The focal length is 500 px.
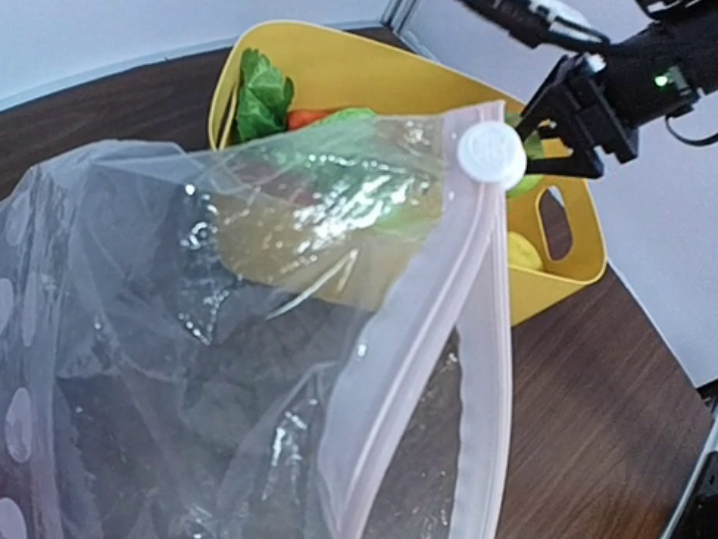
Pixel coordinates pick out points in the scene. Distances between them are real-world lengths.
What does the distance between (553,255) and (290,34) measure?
0.996 feet

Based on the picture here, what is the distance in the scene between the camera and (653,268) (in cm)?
56.8

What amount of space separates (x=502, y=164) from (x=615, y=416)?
1.416ft

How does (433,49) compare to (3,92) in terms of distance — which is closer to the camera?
(3,92)

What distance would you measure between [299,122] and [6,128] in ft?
0.895

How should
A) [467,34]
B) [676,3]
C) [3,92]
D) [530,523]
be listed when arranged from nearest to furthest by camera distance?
[676,3] < [530,523] < [3,92] < [467,34]

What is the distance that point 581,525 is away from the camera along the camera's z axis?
358 mm

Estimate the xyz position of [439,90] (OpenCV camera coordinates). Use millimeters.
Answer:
(74, -166, 434)

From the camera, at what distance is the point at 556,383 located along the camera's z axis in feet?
1.405

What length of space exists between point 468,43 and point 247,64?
395mm

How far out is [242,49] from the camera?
13.91 inches

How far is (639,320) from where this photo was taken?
53.2 centimetres

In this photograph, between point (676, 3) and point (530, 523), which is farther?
point (530, 523)

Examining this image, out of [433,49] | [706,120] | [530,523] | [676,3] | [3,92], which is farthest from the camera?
[433,49]

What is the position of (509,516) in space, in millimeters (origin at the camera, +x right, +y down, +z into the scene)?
(120, 190, 341)

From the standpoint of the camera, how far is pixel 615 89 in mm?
276

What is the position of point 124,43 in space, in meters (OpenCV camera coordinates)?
(-0.242, -0.244, 0.446)

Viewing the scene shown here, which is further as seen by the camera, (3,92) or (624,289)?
(624,289)

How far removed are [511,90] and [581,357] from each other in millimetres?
372

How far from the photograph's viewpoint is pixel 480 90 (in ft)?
1.415

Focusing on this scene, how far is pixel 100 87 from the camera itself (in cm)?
42.2

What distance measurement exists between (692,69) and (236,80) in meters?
0.319

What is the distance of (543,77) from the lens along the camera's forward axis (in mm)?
588
